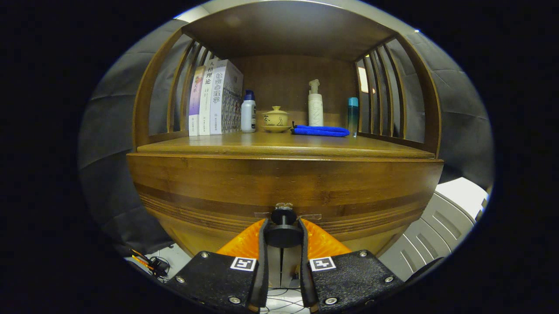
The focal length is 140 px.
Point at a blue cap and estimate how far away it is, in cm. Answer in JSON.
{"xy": [249, 94], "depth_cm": 37.7}
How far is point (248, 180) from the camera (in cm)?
13.7
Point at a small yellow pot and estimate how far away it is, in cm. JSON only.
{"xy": [276, 117], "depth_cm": 40.2}
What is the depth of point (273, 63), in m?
0.444
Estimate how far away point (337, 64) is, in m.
0.441
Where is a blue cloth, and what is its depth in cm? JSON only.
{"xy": [301, 130], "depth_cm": 34.6}
